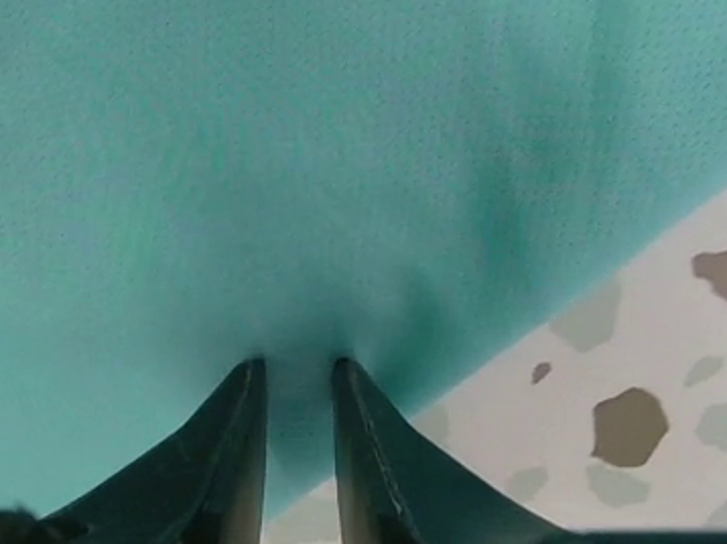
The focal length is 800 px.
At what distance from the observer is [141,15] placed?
113 millimetres

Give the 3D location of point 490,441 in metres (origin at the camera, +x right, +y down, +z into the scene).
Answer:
(0.025, 0.034, 0.163)

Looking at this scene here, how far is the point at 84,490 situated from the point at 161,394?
0.03 meters

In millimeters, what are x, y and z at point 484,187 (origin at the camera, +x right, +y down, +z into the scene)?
(19, -14, 132)

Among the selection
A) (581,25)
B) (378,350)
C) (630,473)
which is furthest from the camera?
(630,473)

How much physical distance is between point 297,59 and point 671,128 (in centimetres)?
6.0

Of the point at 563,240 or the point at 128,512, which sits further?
the point at 563,240

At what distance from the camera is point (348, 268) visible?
5.43 inches

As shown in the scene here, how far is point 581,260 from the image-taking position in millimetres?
141

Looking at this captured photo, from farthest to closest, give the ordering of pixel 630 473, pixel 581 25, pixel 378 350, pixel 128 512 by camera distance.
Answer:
pixel 630 473 > pixel 378 350 > pixel 581 25 > pixel 128 512

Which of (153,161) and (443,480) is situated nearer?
(443,480)

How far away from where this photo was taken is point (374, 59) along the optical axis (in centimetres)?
12.0

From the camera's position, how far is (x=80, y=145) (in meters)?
0.12

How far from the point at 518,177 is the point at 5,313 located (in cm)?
9.1

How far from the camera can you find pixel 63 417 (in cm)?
14.9

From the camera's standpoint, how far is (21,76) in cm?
11.6

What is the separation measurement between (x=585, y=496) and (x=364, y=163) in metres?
0.09

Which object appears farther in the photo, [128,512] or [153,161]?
[153,161]

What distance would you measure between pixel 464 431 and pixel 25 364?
0.09m

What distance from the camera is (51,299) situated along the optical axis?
136 millimetres

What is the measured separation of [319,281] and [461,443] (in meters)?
0.05

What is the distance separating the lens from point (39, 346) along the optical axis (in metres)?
0.14

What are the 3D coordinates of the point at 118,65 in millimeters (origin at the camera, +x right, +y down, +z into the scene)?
(-36, -31, 117)
